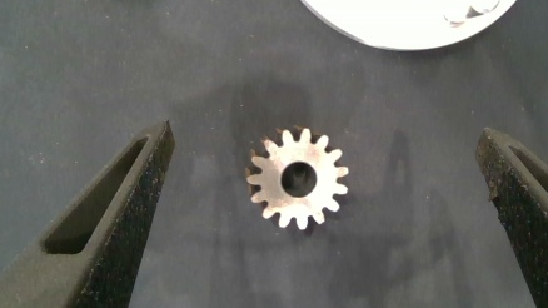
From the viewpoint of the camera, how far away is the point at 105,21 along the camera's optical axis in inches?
6.82

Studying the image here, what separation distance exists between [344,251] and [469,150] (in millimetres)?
81

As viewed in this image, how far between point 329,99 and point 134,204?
116mm

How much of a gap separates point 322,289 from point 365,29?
0.13 metres

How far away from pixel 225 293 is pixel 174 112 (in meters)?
0.09

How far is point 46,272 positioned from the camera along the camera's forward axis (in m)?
0.07

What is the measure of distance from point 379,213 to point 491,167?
91 mm

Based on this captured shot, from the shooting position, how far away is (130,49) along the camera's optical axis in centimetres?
17.6

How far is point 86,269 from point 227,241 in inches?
4.77

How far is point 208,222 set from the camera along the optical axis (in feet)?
0.63

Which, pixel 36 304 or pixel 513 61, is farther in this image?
pixel 513 61

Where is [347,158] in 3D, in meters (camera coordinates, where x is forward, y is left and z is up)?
(0.194, -0.035, -0.002)

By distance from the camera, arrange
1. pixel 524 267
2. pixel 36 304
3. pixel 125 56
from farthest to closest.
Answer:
pixel 125 56
pixel 524 267
pixel 36 304

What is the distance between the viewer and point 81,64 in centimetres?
17.5

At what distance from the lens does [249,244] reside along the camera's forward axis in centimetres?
19.5

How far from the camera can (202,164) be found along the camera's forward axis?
0.612 feet

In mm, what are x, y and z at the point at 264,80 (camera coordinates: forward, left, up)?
(184, 4, 33)

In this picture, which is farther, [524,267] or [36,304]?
[524,267]

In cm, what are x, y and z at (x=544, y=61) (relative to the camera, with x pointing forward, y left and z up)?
(19.9, -13.8, 4.7)

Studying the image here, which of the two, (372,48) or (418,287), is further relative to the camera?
(418,287)

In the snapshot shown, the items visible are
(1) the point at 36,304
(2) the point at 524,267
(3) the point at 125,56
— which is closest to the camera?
(1) the point at 36,304

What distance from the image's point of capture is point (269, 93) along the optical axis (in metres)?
0.18

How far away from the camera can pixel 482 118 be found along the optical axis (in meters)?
0.20
